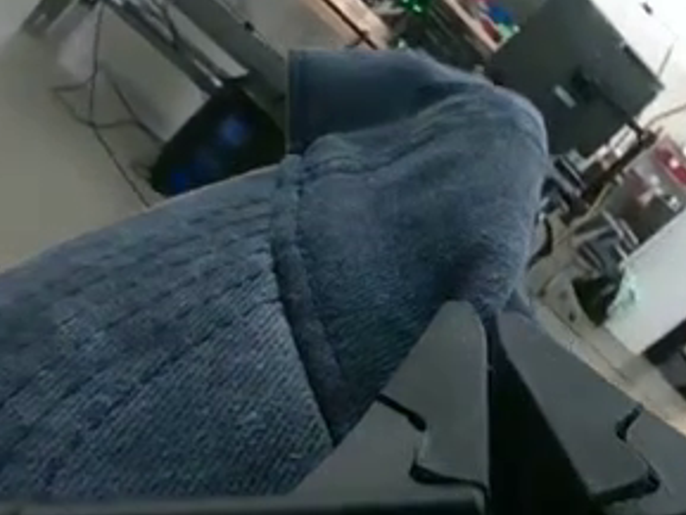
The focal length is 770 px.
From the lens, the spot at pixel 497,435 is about 8.8 cm away.
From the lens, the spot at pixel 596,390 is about 7.7 cm away.
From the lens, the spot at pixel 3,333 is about 13.3 cm away.
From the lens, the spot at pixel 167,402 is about 12.5 cm away.
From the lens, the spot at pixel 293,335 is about 13.3 cm away.
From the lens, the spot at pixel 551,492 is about 7.2 cm away.
